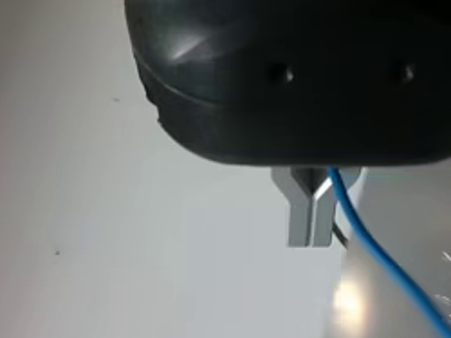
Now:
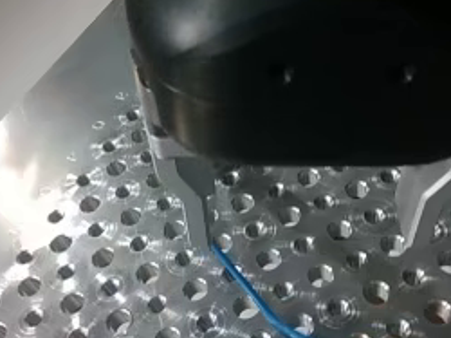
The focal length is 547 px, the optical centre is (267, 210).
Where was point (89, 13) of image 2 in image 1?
out of view
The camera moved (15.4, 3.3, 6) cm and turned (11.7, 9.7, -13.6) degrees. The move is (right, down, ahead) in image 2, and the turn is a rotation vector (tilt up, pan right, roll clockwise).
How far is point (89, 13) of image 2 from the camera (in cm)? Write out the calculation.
Same point in image 1: out of view, so can't triangulate
Estimated depth ≈ 31.4 cm
